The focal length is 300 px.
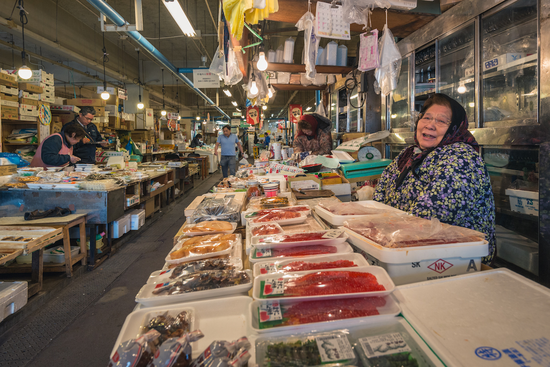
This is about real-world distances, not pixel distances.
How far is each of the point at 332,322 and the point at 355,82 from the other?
5.20 meters

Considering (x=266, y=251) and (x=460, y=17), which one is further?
(x=460, y=17)

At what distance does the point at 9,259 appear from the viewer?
2.40 m

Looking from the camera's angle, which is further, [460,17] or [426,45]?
[426,45]

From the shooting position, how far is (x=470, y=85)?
122 inches

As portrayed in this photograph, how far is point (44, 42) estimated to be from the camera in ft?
26.0

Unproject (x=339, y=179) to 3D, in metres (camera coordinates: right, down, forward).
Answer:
(0.68, -0.04, 3.16)

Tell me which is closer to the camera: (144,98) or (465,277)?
(465,277)

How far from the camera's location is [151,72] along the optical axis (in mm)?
14547

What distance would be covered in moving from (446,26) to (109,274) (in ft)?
16.0

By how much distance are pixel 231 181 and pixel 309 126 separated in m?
2.54

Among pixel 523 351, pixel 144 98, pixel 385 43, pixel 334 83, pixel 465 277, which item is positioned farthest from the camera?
pixel 144 98

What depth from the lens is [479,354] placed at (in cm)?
73

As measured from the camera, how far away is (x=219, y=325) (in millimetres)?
973

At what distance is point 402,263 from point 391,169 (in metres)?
1.64

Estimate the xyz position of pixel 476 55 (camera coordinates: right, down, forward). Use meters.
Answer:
(1.99, -1.27, 2.93)

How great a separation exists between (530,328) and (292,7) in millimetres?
3458

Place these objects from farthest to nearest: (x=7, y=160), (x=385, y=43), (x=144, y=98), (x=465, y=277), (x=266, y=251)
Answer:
(x=144, y=98), (x=7, y=160), (x=385, y=43), (x=266, y=251), (x=465, y=277)

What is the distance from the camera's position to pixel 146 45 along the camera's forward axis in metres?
6.58

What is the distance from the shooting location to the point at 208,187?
419 inches

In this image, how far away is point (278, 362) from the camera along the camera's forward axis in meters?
0.75

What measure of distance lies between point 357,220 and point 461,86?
2635 millimetres

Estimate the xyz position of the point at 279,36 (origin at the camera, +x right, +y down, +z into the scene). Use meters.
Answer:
(0.10, -3.81, 7.66)
